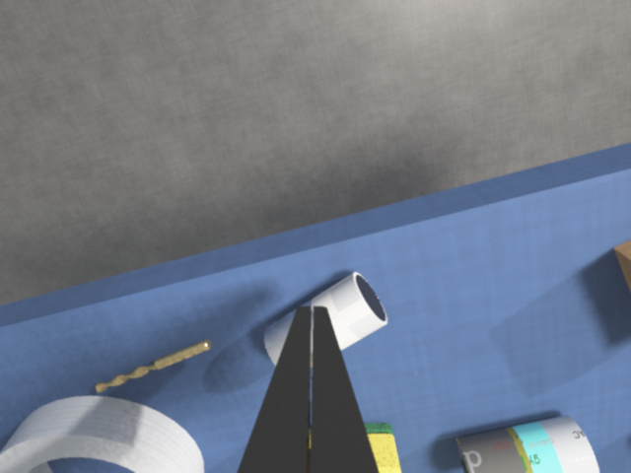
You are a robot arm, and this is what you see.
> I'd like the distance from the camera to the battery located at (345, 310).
17.3cm
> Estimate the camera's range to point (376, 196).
90.4cm
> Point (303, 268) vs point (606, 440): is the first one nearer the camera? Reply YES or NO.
YES
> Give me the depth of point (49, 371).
21.7cm
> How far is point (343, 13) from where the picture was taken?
74.8cm
